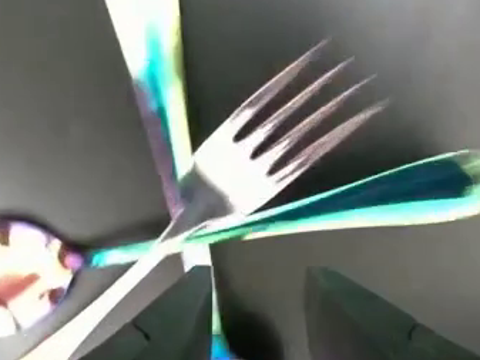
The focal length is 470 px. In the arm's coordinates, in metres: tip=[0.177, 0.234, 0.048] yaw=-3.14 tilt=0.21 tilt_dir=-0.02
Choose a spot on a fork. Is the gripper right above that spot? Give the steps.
Fork: pixel (237, 177)
Spot straight below the gripper: (277, 208)
Gap right in the picture ~ -0.014 m
Gap up in the picture ~ 0.010 m
Picture right, in the arm's axes = (cos(yaw), sin(yaw)) = (cos(-3.14), sin(-3.14)) = (-1.000, -0.002)
Picture up, in the arm's axes = (-sin(yaw), cos(yaw)) = (0.002, -1.000)
Move = gap right * picture right + gap up * picture up = -0.014 * (-1.000, -0.002) + 0.010 * (0.002, -1.000) = (0.014, -0.010) m
New position = tip + move = (0.177, 0.234) + (0.014, -0.010) = (0.191, 0.224) m
Length of the move = sqrt(0.014**2 + (-0.010)**2) = 0.017 m
Lined up (within 0.02 m)? 0.017 < 0.02, so yes
